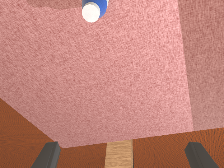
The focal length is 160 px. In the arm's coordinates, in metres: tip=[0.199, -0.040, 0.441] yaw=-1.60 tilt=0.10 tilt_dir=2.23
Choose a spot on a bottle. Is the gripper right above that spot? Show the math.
Bottle: at (94, 9)
Going straight down, the gripper lands at: (126, 8)
Gap right in the image ~ -0.055 m
Gap up in the image ~ 0.035 m
Image right, in the arm's axes = (cos(yaw), sin(yaw)) = (cos(-1.60), sin(-1.60)) = (-0.029, -1.000)
Image up, in the arm's axes = (-sin(yaw), cos(yaw)) = (1.000, -0.029)
Move = gap right * image right + gap up * image up = -0.055 * (-0.029, -1.000) + 0.035 * (1.000, -0.029) = (0.037, 0.054) m
New position = tip + move = (0.199, -0.040) + (0.037, 0.054) = (0.236, 0.014) m
Length of the move = sqrt(0.037**2 + 0.054**2) = 0.065 m
Lined up (within 0.02 m)? 0.065 >= 0.02, so no
